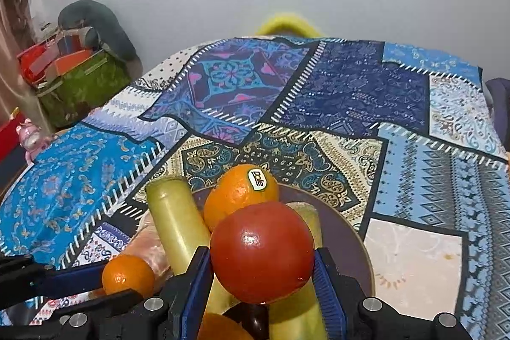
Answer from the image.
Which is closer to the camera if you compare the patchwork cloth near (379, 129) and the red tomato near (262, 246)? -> the red tomato
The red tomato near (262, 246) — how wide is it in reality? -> around 45 millimetres
